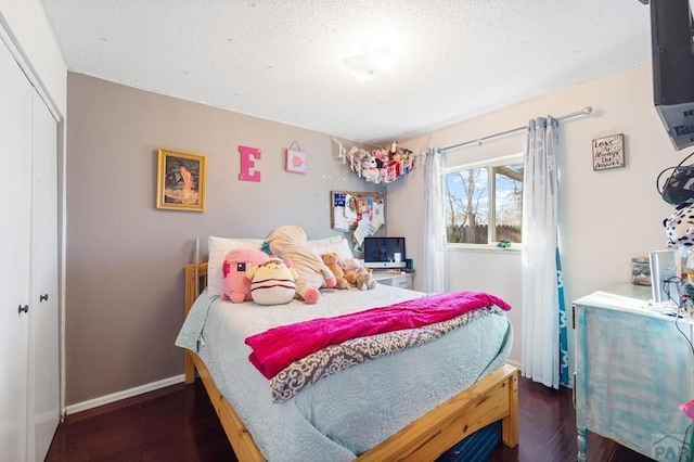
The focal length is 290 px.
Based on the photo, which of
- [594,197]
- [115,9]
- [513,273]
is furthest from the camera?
[513,273]

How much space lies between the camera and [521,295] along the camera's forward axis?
8.30 ft

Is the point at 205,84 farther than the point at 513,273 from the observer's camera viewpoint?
No

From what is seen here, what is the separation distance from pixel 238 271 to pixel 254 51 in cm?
140

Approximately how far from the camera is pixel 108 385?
206 centimetres

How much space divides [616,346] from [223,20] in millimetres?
2608

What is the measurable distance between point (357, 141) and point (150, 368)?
3.01m

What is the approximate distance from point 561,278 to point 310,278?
1.93 m

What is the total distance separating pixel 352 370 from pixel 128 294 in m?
1.97

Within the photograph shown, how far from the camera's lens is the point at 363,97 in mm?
2410

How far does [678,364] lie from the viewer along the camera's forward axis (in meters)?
1.27

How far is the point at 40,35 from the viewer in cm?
141

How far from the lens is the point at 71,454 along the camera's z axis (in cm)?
156

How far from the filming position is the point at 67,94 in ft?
6.37

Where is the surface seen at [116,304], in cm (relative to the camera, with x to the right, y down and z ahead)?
(-167, 53, 210)

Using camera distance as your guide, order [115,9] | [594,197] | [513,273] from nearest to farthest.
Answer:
[115,9] → [594,197] → [513,273]

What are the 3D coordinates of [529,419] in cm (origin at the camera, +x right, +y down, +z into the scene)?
(117, 120, 184)

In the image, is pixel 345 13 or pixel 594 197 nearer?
pixel 345 13

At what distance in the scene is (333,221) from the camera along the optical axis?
325cm

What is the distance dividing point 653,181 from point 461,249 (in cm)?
147

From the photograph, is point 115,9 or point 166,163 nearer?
point 115,9

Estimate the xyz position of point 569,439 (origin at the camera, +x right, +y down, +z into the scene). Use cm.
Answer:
(127, 119, 165)

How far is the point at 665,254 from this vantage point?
147cm
